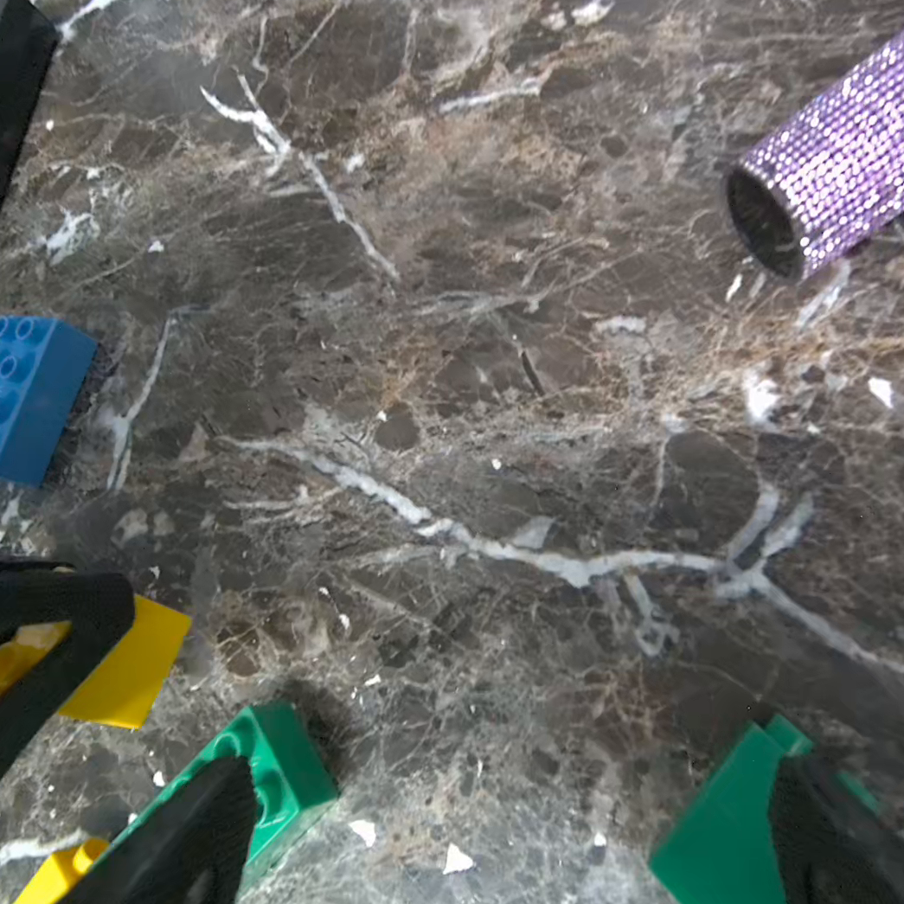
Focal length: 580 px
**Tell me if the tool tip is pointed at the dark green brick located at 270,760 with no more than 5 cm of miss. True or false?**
False.

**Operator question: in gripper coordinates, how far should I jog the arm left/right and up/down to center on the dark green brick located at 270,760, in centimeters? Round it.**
7 cm left / 5 cm down.

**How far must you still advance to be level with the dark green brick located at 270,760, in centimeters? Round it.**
4 cm.

